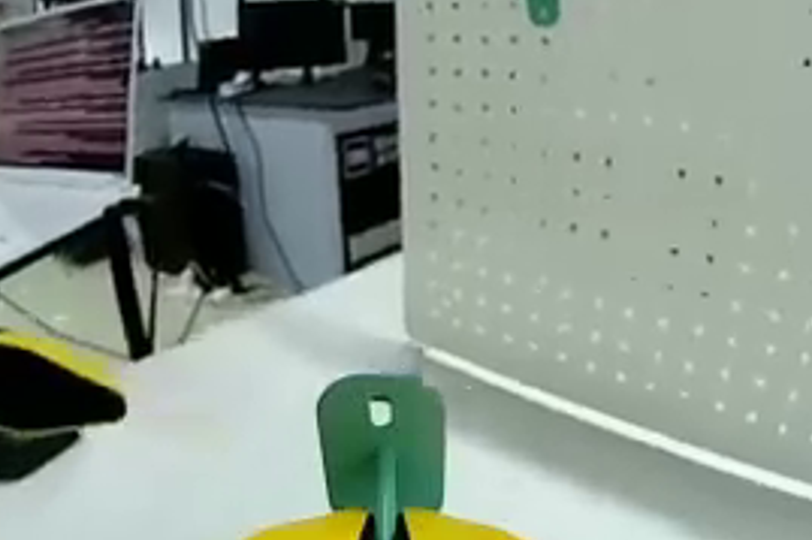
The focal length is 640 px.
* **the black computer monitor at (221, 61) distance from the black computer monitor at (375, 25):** 53.2 inches
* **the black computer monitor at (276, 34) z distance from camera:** 115.1 inches
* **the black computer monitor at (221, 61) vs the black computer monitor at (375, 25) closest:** the black computer monitor at (221, 61)
